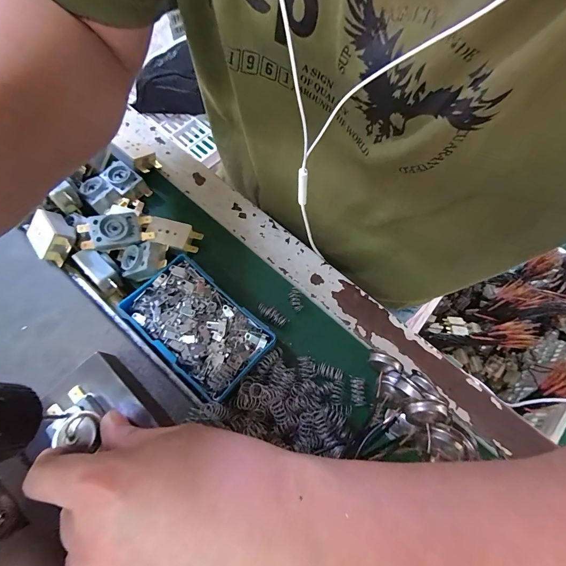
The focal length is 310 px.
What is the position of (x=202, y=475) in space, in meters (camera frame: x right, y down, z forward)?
(-0.034, 0.081, 0.130)

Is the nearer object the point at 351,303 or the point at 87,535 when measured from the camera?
the point at 87,535

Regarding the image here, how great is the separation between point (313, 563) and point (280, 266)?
0.22 meters

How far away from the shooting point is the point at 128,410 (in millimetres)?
200

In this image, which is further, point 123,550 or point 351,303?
point 351,303

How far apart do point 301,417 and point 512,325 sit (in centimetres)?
66.8

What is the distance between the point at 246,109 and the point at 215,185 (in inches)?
3.62

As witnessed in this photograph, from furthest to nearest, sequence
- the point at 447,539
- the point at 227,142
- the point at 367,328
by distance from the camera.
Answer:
the point at 227,142
the point at 367,328
the point at 447,539

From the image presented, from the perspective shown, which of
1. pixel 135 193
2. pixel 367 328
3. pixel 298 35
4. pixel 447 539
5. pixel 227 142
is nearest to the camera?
pixel 447 539

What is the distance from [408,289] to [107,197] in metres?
0.31

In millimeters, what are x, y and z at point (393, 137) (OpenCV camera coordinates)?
(71, -94, 198)

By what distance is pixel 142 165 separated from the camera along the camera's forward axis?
317 mm

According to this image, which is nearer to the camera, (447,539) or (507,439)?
(447,539)

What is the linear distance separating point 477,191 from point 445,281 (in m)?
0.10

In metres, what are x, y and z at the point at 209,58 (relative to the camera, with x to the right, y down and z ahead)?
(-0.063, -0.192, 0.265)

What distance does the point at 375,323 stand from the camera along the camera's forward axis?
11.07 inches

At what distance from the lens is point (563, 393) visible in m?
0.61

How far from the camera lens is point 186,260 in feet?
0.90

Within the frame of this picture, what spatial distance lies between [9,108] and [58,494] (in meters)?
0.17

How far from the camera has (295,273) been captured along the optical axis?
0.970ft

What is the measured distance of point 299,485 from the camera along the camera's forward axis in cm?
12.1

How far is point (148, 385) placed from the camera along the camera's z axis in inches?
8.97

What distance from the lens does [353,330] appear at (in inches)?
10.98
